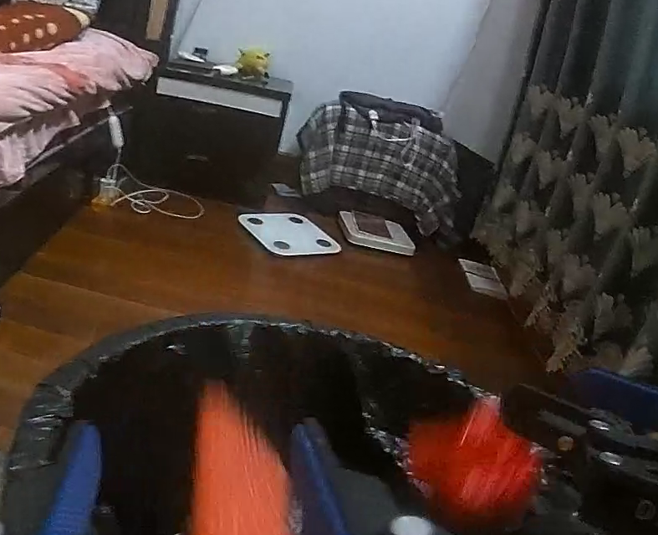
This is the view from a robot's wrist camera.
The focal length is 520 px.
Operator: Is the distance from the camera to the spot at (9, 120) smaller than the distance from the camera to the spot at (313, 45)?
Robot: Yes
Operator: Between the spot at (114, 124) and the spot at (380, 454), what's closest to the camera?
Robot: The spot at (380, 454)
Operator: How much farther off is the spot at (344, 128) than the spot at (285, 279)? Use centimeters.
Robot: Roughly 38 centimeters
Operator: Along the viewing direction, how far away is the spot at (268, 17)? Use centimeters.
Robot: Roughly 195 centimeters
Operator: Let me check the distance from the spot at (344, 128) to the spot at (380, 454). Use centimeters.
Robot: Roughly 165 centimeters
